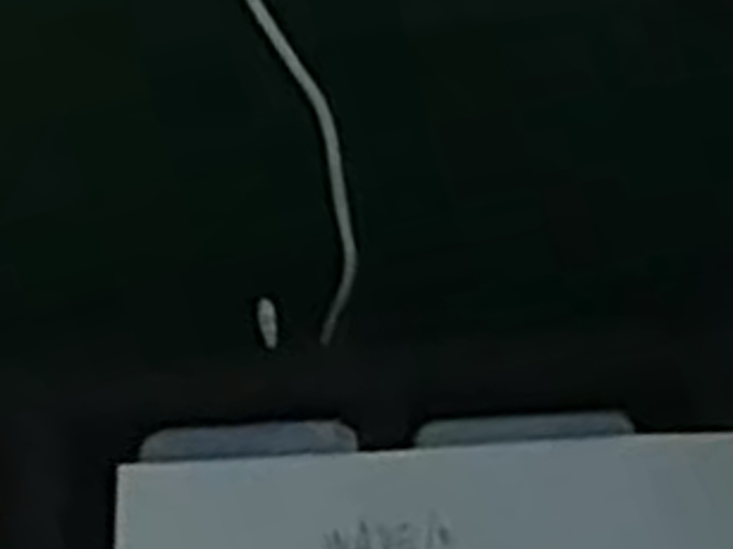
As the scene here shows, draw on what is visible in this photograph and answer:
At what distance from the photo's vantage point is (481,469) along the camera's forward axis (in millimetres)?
547

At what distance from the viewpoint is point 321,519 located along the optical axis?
553 millimetres

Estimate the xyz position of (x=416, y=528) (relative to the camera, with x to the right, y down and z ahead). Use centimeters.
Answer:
(1.7, 8.3, 54.6)

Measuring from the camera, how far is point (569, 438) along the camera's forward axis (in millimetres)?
550

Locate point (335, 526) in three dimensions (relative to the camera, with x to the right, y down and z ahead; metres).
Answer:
(-0.009, 0.082, 0.551)

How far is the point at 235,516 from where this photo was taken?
0.556 meters

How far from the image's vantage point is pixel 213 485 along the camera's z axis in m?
0.560

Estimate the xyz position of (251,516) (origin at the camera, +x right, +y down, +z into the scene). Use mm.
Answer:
(-37, 79, 555)

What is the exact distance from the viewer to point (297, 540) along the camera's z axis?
1.810 ft

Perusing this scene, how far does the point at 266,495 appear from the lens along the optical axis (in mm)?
557

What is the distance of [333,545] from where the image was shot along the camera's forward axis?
550 millimetres

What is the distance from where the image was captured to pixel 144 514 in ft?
1.831
